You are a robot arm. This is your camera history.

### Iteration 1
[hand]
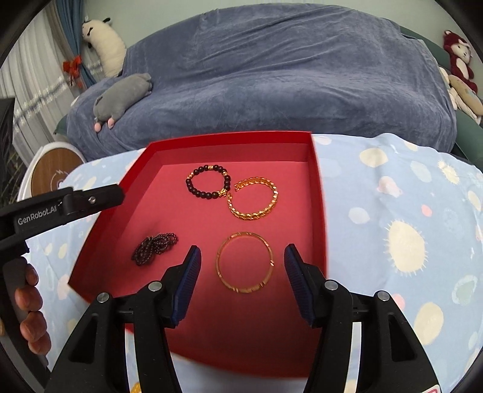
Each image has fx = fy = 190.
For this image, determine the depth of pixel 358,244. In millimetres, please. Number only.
157
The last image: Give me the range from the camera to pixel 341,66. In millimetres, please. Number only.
662
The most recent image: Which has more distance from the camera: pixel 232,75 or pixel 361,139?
pixel 232,75

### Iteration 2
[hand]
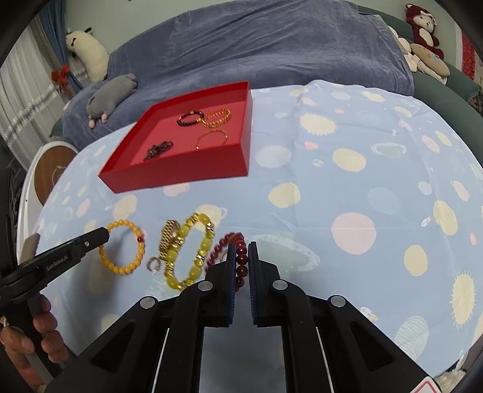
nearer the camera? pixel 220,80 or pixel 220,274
pixel 220,274
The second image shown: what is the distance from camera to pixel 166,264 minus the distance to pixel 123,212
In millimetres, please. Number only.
-65
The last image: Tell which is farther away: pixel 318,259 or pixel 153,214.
pixel 153,214
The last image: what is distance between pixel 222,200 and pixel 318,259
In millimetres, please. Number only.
122
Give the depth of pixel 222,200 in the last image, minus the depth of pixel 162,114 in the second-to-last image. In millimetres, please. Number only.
-495
